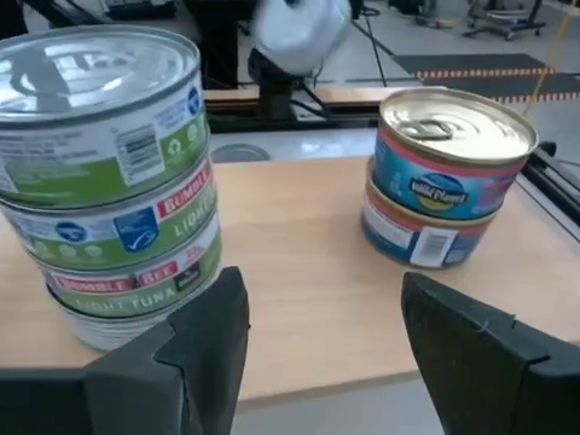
[INFO] camera-to-point (489, 399) distance: 6.6 cm
[INFO] camera range to point (537, 189): 58.0 cm
[INFO] point (152, 315) distance from point (489, 399): 14.2 cm
[INFO] distance from camera to point (336, 322): 21.1 cm
[INFO] farther from camera (point (152, 315) vs point (468, 76)): Point (468, 76)
[INFO] line length point (336, 322) to point (468, 76): 369.0 cm
[INFO] point (291, 123) depth from viewpoint: 65.5 cm
[INFO] point (537, 189) / point (291, 123) distance: 39.4 cm
